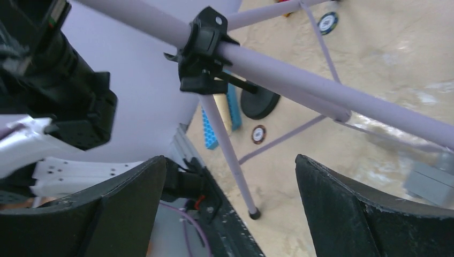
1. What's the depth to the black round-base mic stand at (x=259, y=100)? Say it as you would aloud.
forty-seven centimetres
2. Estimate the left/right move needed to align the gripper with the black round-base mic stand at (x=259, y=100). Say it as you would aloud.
right six centimetres
